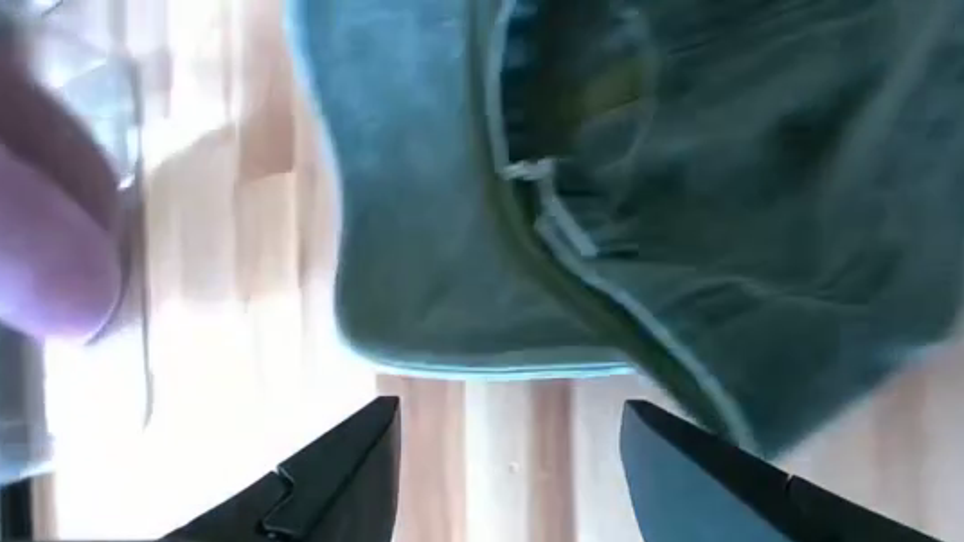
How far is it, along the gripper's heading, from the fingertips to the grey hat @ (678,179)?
7.2 cm more.

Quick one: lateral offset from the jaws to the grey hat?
That's 4.8 cm to the right.

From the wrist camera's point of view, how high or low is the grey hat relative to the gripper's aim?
Shift 3.9 cm up to line up.

